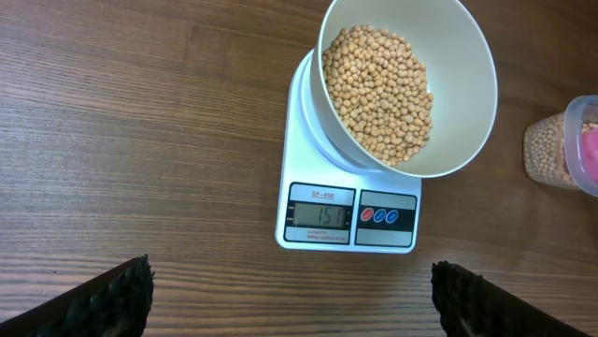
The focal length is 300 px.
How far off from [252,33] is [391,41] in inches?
5.47

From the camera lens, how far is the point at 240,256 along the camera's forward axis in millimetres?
279

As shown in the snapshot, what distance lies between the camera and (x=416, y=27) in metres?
0.29

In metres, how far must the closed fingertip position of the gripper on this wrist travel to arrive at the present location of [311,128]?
0.19

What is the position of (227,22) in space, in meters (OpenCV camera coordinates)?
(-0.073, -0.146, 0.301)

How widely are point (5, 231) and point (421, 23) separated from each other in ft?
1.28

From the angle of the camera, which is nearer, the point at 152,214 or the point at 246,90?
the point at 152,214

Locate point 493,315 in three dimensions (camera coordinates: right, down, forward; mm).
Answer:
(46, 35, 71)

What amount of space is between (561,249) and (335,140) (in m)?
0.39

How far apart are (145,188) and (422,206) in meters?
0.29

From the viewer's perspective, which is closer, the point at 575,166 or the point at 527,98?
the point at 575,166

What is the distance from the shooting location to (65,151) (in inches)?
9.70

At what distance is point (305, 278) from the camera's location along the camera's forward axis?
29.5 centimetres

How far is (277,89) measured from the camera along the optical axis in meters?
0.31

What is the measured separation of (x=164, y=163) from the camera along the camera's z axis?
0.27m

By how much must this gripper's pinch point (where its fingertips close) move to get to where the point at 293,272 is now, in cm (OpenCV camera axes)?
(-0.6, 6.6, 19.7)

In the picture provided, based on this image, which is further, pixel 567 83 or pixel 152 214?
pixel 567 83

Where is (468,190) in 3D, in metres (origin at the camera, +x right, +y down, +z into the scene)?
(0.205, 0.026, 0.369)

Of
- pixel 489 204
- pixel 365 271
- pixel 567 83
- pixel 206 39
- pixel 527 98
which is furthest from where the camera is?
pixel 567 83

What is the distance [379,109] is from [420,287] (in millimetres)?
203

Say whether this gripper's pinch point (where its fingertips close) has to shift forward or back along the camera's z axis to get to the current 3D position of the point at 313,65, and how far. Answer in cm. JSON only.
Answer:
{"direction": "forward", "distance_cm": 13.3}

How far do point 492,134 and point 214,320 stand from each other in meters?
0.39

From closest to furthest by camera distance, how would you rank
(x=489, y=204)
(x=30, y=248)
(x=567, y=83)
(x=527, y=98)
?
1. (x=30, y=248)
2. (x=489, y=204)
3. (x=527, y=98)
4. (x=567, y=83)

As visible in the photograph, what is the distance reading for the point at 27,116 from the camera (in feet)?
0.79

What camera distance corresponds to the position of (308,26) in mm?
328

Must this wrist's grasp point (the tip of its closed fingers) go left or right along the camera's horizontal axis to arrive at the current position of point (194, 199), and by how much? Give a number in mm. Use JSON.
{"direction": "left", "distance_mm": 94}

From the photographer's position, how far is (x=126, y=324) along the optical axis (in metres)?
0.08
